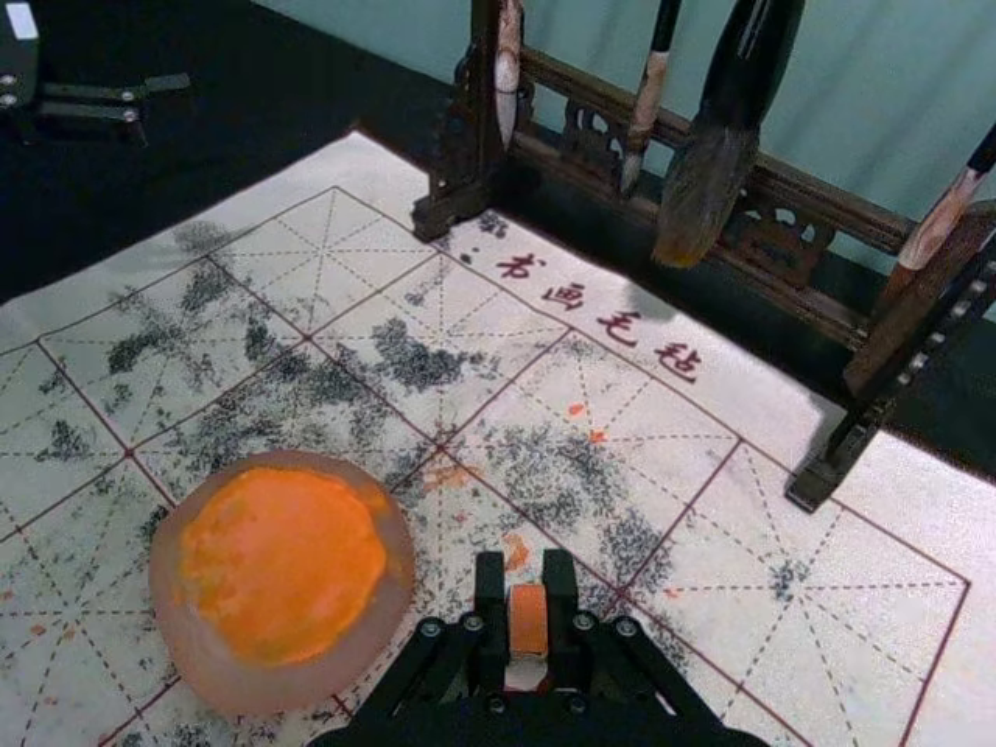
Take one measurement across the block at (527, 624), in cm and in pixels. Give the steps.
Real size: about 1.7 cm
Edge pixels: (527, 584), (527, 657)
Size in pixels = 657 - 584 = 73 px
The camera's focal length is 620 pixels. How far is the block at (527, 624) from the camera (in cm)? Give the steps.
Depth = focal length * real size / size in pixels = 620 * 1.7 / 73 = 14.4 cm
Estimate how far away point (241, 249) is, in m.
0.367
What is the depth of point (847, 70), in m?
0.317
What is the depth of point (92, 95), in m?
0.254
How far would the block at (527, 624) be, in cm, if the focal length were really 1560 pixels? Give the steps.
Depth = focal length * real size / size in pixels = 1560 * 1.7 / 73 = 36.3 cm
